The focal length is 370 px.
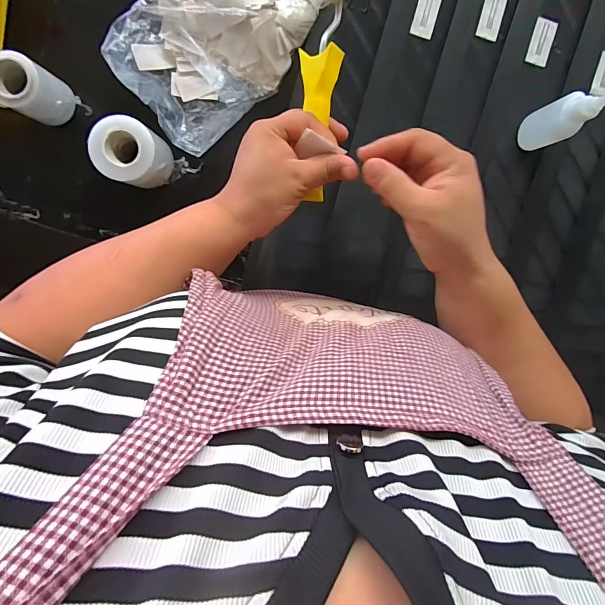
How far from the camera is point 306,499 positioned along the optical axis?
0.17 m

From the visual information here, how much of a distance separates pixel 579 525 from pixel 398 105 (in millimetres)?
414

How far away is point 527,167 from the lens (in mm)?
421

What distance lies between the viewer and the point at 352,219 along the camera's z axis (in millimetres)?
423

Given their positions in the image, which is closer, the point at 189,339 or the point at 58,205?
the point at 189,339

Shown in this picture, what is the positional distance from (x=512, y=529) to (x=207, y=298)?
0.21 meters

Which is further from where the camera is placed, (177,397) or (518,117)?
(518,117)

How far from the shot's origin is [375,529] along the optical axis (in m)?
0.16

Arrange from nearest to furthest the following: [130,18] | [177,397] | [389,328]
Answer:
[177,397] < [389,328] < [130,18]

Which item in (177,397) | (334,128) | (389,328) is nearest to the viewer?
(177,397)

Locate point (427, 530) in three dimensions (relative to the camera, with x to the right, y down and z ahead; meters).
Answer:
(0.053, 0.094, 0.158)

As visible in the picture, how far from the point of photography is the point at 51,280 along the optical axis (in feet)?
0.96

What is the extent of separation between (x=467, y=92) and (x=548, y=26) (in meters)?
0.12

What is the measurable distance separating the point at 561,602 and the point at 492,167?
1.362ft

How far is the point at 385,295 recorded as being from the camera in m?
0.45

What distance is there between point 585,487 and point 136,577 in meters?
0.22

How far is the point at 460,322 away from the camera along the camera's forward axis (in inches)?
12.70

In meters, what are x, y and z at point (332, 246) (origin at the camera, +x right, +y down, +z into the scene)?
(0.038, -0.069, 0.437)

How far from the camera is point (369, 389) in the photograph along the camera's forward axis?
22.7 centimetres

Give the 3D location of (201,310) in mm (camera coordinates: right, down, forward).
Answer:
(-64, 4, 241)

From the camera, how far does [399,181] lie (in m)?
0.27

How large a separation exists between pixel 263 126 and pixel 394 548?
290 mm

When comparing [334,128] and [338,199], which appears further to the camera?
[338,199]
